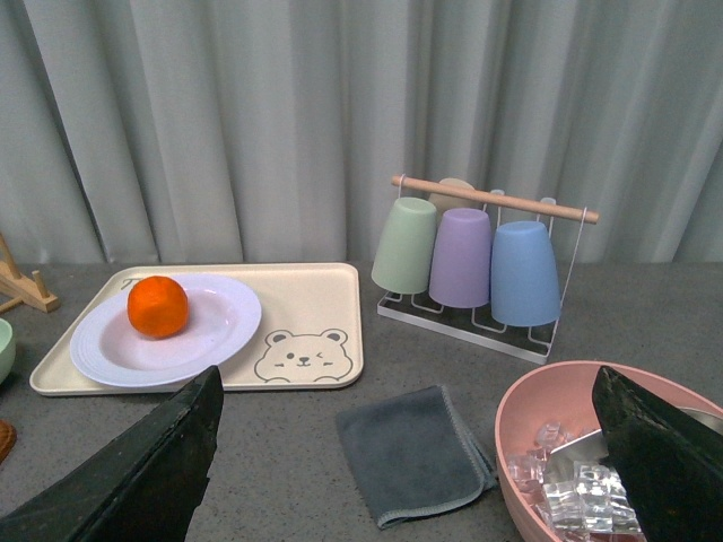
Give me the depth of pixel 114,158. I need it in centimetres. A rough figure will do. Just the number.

66

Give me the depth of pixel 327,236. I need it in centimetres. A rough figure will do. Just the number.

74

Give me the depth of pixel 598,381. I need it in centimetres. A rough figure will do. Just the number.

10

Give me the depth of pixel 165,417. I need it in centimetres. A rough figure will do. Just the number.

8

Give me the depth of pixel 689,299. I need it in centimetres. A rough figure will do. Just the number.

68

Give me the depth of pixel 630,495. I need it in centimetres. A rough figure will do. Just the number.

9

